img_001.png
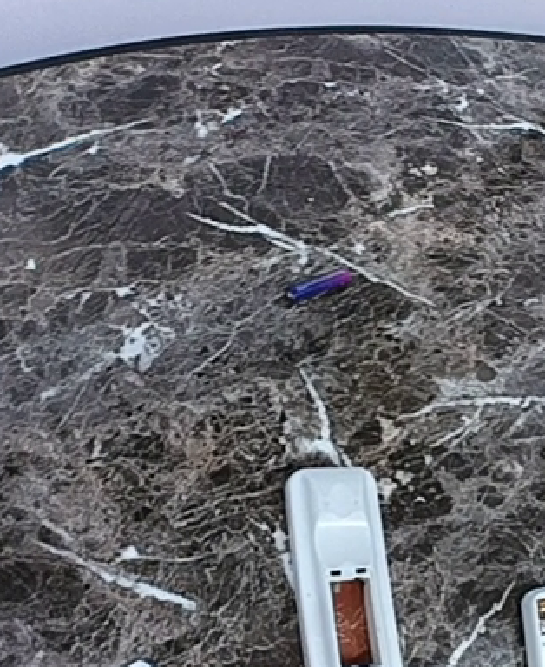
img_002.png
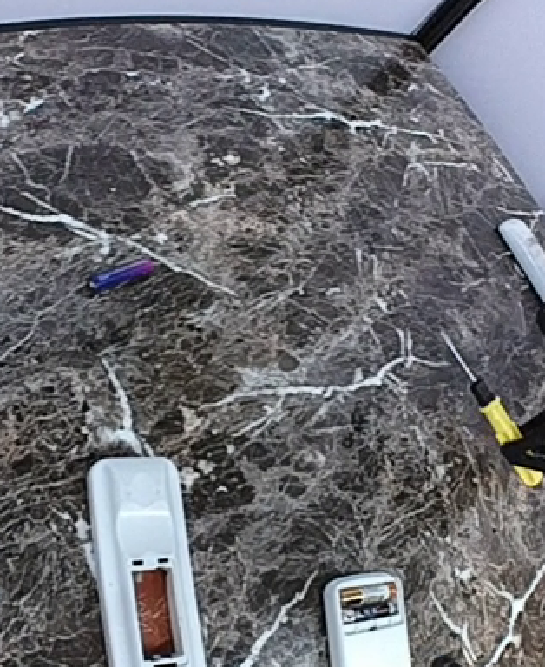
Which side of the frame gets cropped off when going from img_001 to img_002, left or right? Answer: left
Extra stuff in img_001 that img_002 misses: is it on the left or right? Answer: left
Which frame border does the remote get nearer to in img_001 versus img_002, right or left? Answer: right
